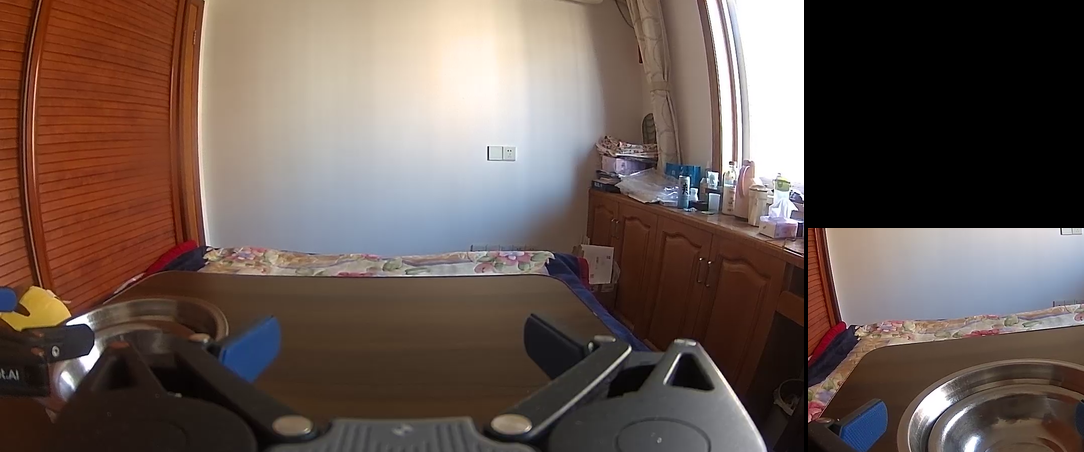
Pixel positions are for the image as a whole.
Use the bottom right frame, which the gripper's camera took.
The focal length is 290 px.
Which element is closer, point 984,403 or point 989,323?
point 984,403

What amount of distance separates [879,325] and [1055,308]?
905mm

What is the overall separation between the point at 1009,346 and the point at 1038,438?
27.1cm

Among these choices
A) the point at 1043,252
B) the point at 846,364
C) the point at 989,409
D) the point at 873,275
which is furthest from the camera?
the point at 873,275

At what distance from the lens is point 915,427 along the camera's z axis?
20.7 cm

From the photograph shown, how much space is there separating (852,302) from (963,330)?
4.177ft

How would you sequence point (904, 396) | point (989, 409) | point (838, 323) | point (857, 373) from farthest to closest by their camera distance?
point (838, 323)
point (857, 373)
point (904, 396)
point (989, 409)

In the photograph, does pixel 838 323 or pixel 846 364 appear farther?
pixel 838 323

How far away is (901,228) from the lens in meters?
2.028

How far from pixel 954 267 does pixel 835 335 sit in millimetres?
1136

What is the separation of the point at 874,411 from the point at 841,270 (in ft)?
7.465

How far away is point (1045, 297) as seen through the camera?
81.88 inches

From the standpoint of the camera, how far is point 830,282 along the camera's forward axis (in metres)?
1.263

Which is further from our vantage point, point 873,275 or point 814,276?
point 873,275

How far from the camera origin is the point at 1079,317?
127.0 centimetres

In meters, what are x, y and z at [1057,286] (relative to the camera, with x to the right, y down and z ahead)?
(0.819, -0.394, 2.044)

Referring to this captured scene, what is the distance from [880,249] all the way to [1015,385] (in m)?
2.056

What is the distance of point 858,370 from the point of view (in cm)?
48.2

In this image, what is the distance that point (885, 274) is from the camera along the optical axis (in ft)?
7.082

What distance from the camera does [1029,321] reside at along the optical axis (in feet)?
4.397

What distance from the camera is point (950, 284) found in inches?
83.93

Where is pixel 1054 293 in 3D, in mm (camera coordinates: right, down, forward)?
(799, -345, 2062)

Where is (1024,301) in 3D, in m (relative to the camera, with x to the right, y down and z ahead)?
(0.573, -0.285, 2.112)
